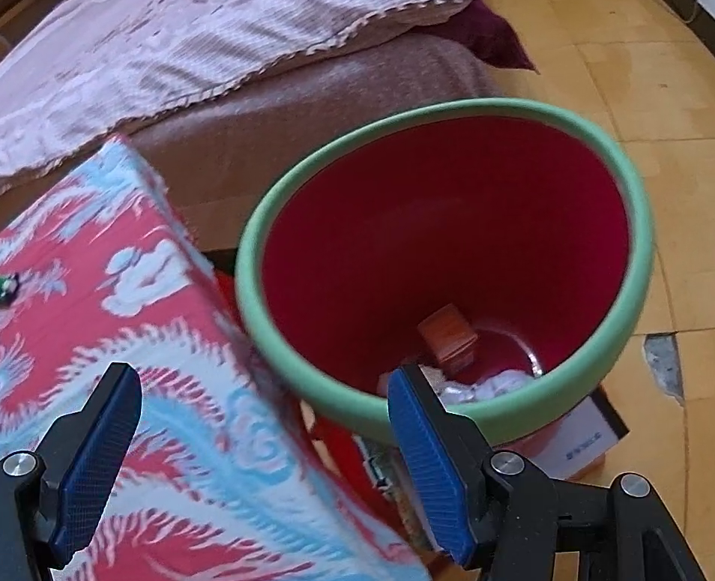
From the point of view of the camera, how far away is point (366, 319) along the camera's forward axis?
16.59 inches

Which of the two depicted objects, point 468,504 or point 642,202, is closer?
point 468,504

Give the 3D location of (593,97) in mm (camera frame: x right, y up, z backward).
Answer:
(649, 480, -1039)

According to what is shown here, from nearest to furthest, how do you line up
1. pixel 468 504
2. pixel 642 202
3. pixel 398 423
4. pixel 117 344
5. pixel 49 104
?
pixel 468 504 < pixel 398 423 < pixel 642 202 < pixel 117 344 < pixel 49 104

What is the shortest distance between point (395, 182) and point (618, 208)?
177 millimetres

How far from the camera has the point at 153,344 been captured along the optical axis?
0.24 metres

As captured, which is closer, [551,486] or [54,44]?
[551,486]

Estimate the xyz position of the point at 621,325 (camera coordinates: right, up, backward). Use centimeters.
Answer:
(12.3, -1.8, -18.8)

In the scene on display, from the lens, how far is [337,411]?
0.682ft

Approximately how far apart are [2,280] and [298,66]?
0.47 meters

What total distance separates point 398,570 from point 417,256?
278 mm

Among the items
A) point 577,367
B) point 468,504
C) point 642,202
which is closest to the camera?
point 468,504

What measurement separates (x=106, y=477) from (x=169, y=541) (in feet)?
0.38

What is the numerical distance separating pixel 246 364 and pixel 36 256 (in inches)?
10.84

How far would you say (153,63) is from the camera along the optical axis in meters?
0.69

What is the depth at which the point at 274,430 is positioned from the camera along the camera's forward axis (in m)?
0.19

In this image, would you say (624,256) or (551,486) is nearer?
(551,486)

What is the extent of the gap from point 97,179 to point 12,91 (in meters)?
1.42

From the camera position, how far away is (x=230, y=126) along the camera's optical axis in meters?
0.65

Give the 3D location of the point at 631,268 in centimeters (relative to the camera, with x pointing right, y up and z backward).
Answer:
(13.4, 0.7, -19.7)

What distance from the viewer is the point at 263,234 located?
11.19 inches

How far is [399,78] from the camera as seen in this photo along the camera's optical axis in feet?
1.88

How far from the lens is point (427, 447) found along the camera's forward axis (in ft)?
0.30
